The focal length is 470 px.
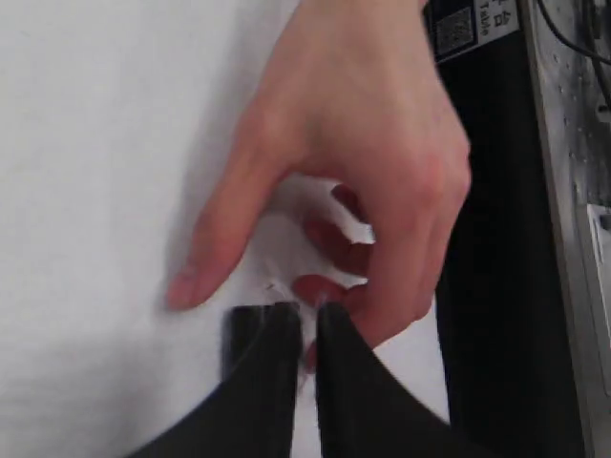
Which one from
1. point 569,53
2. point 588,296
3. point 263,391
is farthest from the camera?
point 569,53

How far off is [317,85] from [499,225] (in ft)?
0.659

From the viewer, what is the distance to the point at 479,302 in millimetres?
305

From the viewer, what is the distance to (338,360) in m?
0.087

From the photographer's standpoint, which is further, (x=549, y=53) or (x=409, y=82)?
(x=549, y=53)

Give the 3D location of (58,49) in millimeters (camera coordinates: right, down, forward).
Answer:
(-81, -51, 151)

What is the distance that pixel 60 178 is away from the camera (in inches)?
5.73

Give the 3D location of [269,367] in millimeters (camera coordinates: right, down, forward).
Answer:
(-8, 29, 85)

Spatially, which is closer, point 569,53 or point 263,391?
point 263,391

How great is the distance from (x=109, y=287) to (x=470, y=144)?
10.01 inches

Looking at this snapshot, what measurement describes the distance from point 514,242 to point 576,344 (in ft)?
0.218

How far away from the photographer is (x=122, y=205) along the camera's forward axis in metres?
0.157

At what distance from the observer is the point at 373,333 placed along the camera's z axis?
0.530ft

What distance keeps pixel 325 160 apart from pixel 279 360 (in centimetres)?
7.7

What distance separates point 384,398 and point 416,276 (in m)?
0.083

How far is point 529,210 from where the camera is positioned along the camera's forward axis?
28.8 centimetres

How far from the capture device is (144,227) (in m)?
0.161

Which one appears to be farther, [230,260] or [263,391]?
[230,260]

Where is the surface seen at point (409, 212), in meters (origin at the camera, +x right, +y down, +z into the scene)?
(0.031, 0.001, 0.146)

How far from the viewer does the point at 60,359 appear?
5.44 inches

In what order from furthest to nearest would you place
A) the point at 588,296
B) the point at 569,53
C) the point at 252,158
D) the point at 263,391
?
the point at 569,53
the point at 588,296
the point at 252,158
the point at 263,391

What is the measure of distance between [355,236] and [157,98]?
0.113 meters

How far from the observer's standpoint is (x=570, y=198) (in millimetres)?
284
